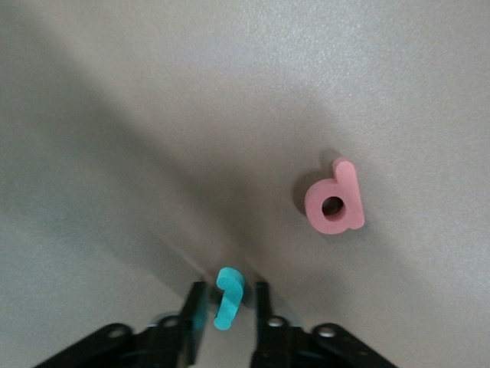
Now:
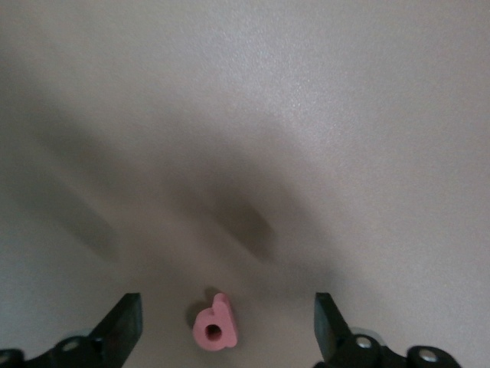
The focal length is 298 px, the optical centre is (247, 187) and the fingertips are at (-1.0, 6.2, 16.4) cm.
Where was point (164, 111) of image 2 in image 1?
out of view
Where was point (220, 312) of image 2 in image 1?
[345, 179]
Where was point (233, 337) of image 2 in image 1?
[360, 214]
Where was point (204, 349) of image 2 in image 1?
[320, 232]
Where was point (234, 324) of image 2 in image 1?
[360, 197]
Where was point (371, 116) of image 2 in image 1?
out of view
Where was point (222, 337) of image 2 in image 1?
[346, 215]
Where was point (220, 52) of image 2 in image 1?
out of view
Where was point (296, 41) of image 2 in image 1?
out of view
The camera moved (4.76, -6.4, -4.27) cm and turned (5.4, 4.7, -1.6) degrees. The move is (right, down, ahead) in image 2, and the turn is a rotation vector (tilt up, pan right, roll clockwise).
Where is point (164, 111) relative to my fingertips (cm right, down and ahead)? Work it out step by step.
In image 1: out of view, so can't triangulate
Estimated depth ≈ 15.9 cm
Right of the camera = (x − centre x) × depth / focal length = (164 − 247) × 15.9 / 298 = -4.4 cm
Down from the camera = (y − centre y) × depth / focal length = (111 − 187) × 15.9 / 298 = -4.1 cm
Offset = (right, down, depth) − fingertips = (-4.4, -4.1, 15.9) − (-1.0, 6.2, 16.4) = (-3.4, -10.3, -0.5) cm
Between the fingers? no
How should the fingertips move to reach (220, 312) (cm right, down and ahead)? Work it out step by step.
In image 1: (345, 179)
Lens distortion: small
Without the rotation = (345, 179) rotated by (-5.4, -4.7, 1.6) degrees = (319, 209)
Disparity in y = 209 − 312 = -103 px
Pixels from centre = 209 − 187 = 22 px
Depth = (focal length × move down − pixels from centre × move ahead) / disparity = (298 × (-6.4) − 22 × (-4.27)) / (-103) = (-1907.2 − (-93.94)) / (-103) = -1813.26 / (-103) = 17.6 cm
Right of the camera = (x − centre x) × depth / focal length = (220 − 247) × 17.6 / 298 = -1.6 cm
Down from the camera = (y − centre y) × depth / focal length = (312 − 187) × 17.6 / 298 = 7.4 cm
Offset = (right, down, depth) − fingertips = (-1.6, 7.4, 17.6) − (-1.0, 6.2, 16.4) = (-0.6, 1.2, 1.2) cm
Between the fingers? maybe
